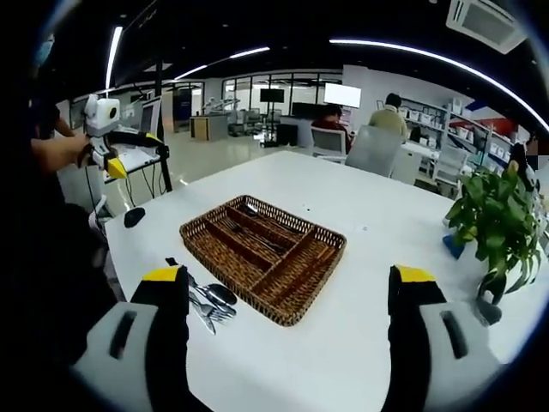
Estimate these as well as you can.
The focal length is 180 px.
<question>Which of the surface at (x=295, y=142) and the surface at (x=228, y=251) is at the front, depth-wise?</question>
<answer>surface at (x=228, y=251)</answer>
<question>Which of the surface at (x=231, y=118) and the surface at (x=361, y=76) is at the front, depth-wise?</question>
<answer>surface at (x=361, y=76)</answer>
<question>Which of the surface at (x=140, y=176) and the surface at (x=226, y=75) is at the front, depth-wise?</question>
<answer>surface at (x=140, y=176)</answer>
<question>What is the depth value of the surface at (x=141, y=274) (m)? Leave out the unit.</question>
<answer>0.30</answer>
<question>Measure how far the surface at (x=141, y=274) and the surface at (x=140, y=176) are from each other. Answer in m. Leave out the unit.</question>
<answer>3.20</answer>
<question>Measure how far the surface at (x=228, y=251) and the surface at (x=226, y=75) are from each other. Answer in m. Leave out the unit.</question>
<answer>6.87</answer>
